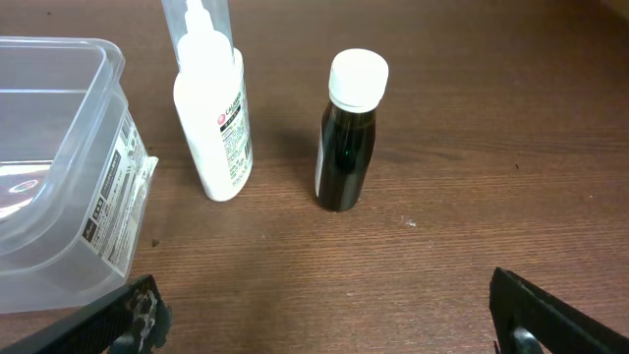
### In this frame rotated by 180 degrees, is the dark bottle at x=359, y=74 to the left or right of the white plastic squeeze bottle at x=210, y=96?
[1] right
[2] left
2

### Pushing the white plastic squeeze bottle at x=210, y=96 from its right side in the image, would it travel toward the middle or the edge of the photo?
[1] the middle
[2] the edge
2

